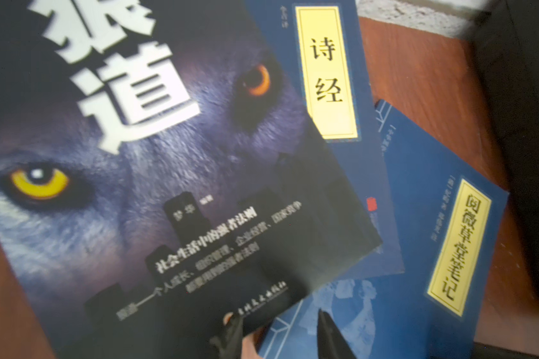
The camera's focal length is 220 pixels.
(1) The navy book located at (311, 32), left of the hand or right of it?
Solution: Right.
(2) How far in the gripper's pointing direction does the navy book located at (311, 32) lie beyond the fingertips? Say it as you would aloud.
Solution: Ten centimetres.
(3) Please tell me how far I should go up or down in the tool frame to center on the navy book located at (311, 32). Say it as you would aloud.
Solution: Up by eleven centimetres.
